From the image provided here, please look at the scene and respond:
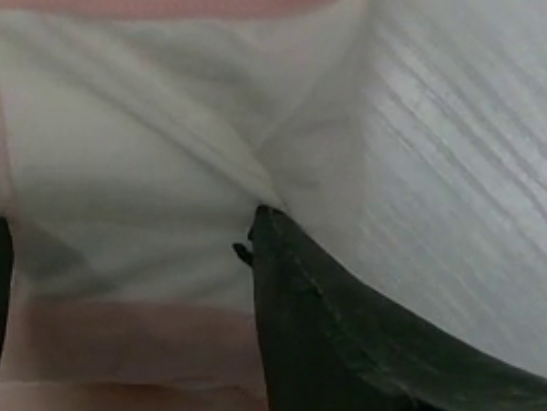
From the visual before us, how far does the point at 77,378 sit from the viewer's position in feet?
0.53

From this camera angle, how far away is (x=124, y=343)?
15.9cm

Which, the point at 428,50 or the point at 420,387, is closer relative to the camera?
the point at 420,387

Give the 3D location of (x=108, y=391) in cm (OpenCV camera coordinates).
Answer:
(-3.3, 3.7, 16.2)

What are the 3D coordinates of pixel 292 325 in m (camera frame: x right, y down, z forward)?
(0.002, 0.015, 0.107)

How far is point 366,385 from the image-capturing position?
0.08 m

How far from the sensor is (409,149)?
15.0 centimetres

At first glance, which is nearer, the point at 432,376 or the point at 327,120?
the point at 432,376

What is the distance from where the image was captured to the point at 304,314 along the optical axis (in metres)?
0.10

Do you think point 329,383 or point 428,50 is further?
point 428,50

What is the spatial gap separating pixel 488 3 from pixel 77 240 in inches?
3.36

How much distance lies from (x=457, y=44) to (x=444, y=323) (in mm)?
51

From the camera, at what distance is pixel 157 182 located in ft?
0.49

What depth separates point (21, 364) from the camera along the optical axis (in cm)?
16.0

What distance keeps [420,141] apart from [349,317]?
2.34 inches

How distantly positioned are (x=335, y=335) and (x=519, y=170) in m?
0.07

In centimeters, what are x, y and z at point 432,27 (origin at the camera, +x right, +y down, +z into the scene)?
(2.7, -3.1, 14.4)

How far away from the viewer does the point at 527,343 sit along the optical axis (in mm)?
161

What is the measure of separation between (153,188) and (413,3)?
0.185 feet

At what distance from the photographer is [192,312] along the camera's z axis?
0.16 meters
